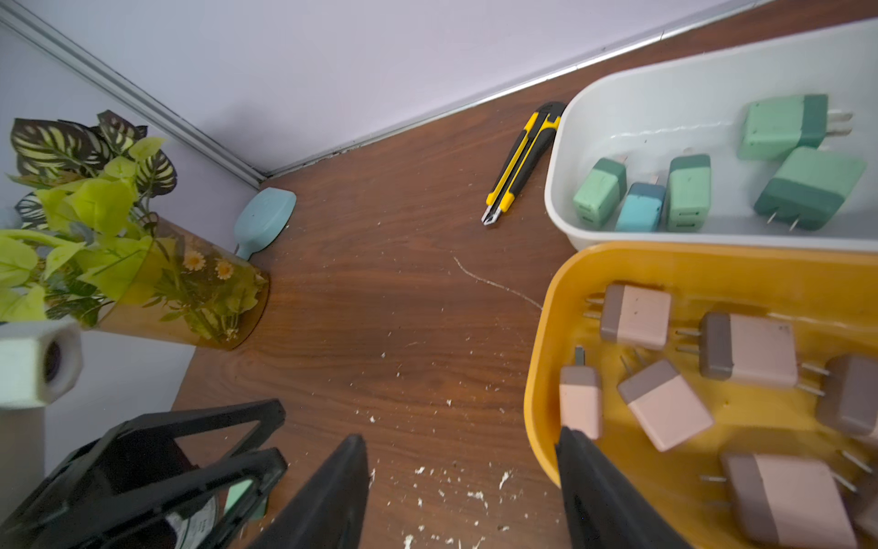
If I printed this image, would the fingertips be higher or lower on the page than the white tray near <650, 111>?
lower
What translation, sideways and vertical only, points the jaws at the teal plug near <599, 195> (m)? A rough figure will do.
right by 0.13 meters; up by 0.02 meters
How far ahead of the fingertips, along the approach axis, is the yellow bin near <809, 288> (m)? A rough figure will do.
0.11 meters
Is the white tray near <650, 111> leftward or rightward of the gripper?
right
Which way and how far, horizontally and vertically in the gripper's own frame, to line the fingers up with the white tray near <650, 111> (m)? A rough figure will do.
right by 0.18 meters; up by 0.09 meters
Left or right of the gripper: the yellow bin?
right
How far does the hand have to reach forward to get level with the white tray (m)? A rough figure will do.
0.26 meters
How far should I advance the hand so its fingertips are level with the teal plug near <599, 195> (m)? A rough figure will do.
0.22 meters
